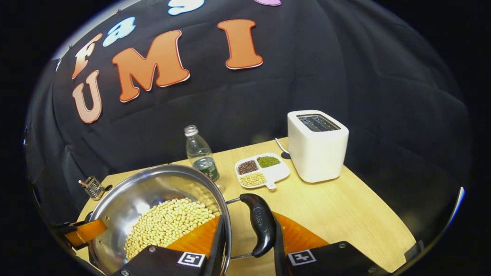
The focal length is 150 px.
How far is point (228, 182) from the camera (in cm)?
45.7
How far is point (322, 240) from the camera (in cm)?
7.5
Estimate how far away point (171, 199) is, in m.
0.21
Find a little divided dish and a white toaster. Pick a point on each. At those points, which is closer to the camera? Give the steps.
Little divided dish: pixel (261, 169), depth: about 46.2 cm
White toaster: pixel (317, 135), depth: about 31.2 cm
Comparison: 31.2 < 46.2
Answer: white toaster
